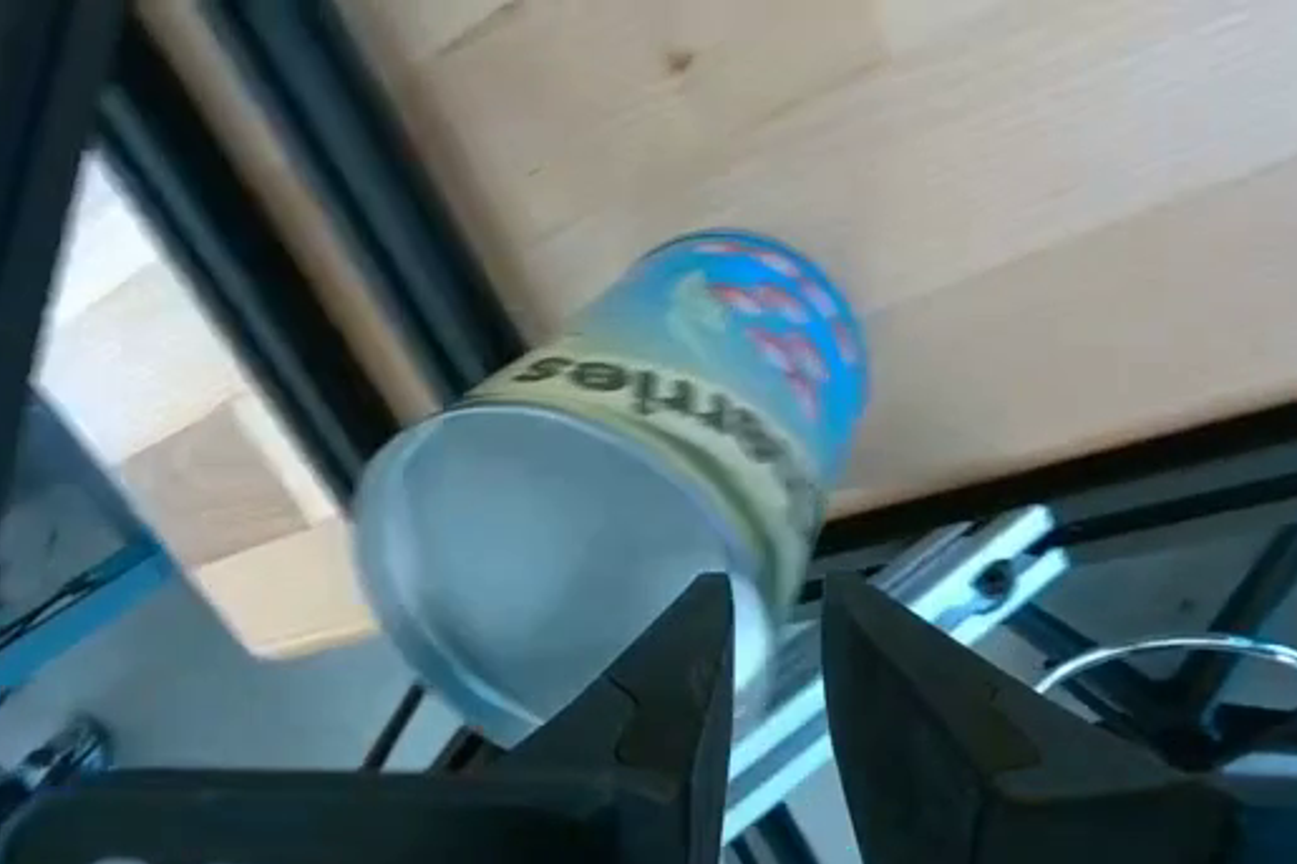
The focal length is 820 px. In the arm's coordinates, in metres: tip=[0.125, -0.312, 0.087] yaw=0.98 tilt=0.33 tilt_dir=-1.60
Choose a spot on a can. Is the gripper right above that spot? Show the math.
Can: at (625, 469)
Going straight down, the gripper lands at: (810, 471)
Gap right in the picture ≈ -0.027 m
Gap up in the picture ≈ 0.007 m
Picture right, in the arm's axes = (cos(yaw), sin(yaw)) = (cos(0.98), sin(0.98)) = (0.557, 0.830)
Picture up, in the arm's axes = (-sin(yaw), cos(yaw)) = (-0.830, 0.557)
Move = gap right × picture right + gap up × picture up = -0.027 × (0.557, 0.830) + 0.007 × (-0.830, 0.557) = (-0.021, -0.019) m
Goal = tip + move = (0.125, -0.312) + (-0.021, -0.019) = (0.104, -0.331) m
Length of the move = √((-0.021)² + (-0.019)²) = 0.028 m
Lined up (within 0.02 m)? 0.028 ≥ 0.02, so no
